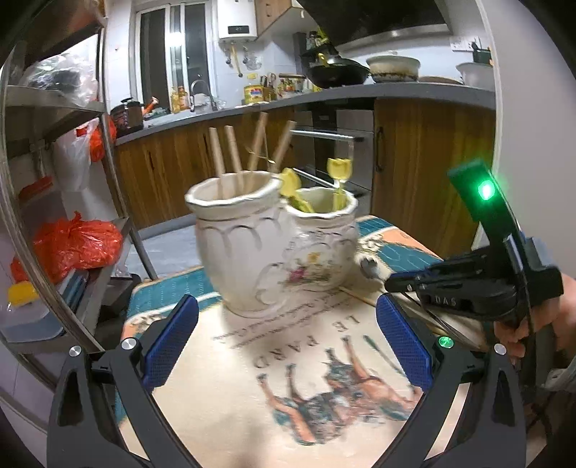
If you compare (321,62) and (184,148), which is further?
(184,148)

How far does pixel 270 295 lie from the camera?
0.204m

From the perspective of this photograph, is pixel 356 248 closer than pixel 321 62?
Yes

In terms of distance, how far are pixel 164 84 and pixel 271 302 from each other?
2.271 metres

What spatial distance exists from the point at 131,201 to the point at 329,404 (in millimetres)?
1668

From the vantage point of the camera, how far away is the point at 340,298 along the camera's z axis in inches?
9.33

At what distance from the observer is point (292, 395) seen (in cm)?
14.5

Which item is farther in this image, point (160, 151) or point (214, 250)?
point (160, 151)

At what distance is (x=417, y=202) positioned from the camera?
22.02 inches

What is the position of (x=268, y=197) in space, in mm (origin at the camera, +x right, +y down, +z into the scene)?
(-13, -29, 167)

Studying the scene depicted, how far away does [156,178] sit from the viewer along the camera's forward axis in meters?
1.316

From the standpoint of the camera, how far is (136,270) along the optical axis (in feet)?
3.756

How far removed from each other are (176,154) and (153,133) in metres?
0.230

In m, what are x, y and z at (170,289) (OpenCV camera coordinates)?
(-0.150, 0.071, 0.258)

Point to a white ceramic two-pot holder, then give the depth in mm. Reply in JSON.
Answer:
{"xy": [266, 245], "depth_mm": 177}

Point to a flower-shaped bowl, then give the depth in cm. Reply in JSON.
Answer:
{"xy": [369, 266], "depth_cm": 23.4}

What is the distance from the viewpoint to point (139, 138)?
1141mm

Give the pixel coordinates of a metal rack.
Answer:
(115, 271)

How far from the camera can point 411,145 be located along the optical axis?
1.679ft

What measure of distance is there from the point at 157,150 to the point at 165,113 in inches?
27.40
